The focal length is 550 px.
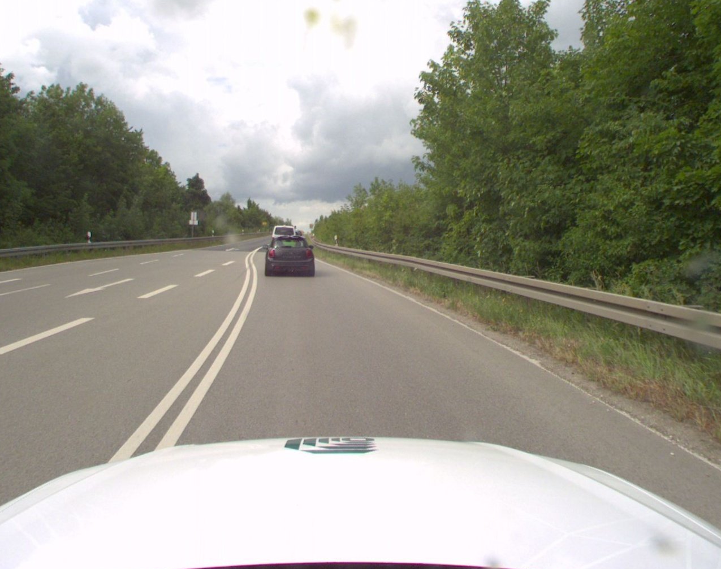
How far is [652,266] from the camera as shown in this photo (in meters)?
8.71

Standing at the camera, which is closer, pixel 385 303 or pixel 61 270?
pixel 385 303

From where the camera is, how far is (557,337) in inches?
287

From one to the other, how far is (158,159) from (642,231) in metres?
64.6

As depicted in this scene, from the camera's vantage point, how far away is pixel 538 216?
11.4 metres

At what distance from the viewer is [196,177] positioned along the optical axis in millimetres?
54244

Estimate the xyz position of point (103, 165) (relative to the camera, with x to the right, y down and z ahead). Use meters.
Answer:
(-19.73, -8.95, 39.99)

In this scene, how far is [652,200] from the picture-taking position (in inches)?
361

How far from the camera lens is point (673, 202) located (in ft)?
27.3

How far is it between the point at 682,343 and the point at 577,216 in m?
4.92

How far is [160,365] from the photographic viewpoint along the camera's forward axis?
6.38 metres

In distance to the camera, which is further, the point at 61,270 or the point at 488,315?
the point at 61,270

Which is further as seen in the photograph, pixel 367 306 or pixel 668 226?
pixel 367 306

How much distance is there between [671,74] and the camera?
9200 mm

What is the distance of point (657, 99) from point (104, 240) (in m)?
30.6

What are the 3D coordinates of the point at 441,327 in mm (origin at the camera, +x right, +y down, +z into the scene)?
(1240, 644, 8899)

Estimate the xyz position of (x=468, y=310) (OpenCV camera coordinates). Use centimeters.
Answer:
(192, 44, 1022)

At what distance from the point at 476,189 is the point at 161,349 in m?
10.1

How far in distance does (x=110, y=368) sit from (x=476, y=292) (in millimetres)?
7576

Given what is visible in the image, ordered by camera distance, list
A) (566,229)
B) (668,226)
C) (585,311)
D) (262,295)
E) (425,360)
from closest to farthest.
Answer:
(425,360) < (585,311) < (668,226) < (566,229) < (262,295)

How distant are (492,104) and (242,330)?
28.2 feet

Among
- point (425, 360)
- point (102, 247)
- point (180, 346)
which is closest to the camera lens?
point (425, 360)

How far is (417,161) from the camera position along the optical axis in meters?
18.9
